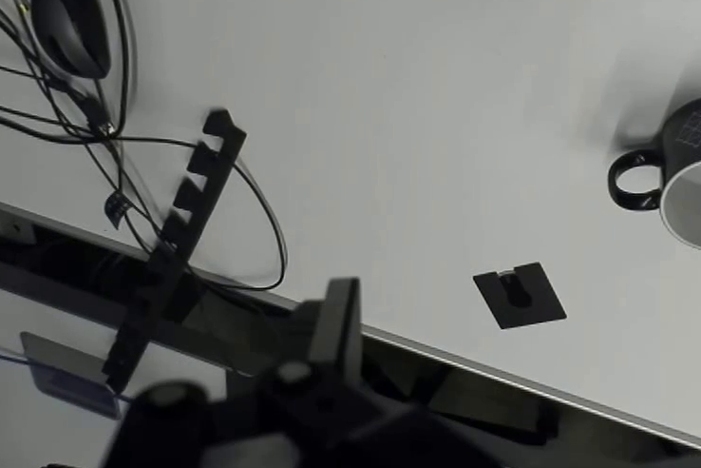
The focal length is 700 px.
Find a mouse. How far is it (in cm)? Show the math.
Pixel: (69, 21)
Edge pixels: (35, 33), (102, 12)
Size in pixels = sqrt((102 - 35)^2 + (33 - 12)^2) = 70 px
Actual size: about 6.8 cm
Distance from the camera = focal length * actual size / size in pixels = 700 * 6.8 / 70 = 68.0 cm
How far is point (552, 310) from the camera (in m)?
0.75
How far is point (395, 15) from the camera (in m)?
0.61
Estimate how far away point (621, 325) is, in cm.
73.3
